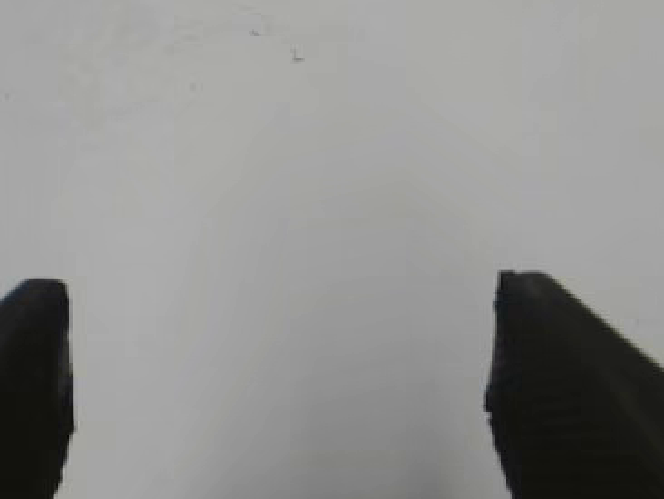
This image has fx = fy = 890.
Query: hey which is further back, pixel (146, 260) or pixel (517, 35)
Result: pixel (517, 35)
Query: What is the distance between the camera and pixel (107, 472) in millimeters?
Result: 343
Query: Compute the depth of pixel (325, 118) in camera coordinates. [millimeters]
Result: 438
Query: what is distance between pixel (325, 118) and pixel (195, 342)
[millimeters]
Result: 133
